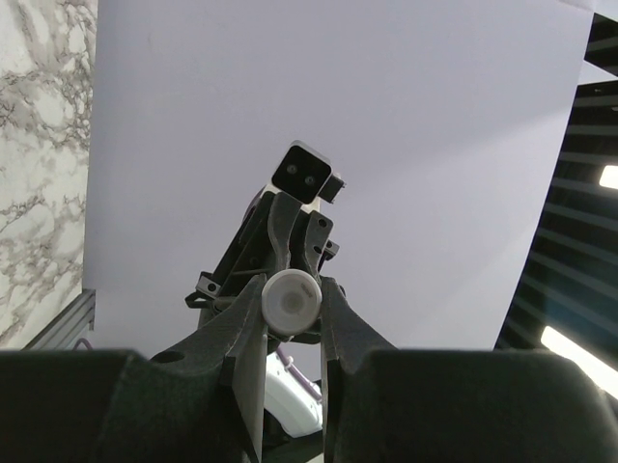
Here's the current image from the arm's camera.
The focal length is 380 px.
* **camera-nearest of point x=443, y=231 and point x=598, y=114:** point x=443, y=231
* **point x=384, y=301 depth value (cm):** 86.1
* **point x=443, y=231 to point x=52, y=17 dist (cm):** 76.8
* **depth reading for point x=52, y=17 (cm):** 48.3
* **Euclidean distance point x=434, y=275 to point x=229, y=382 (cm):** 84.7
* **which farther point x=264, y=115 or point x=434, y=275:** point x=434, y=275
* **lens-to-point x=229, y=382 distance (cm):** 6.8
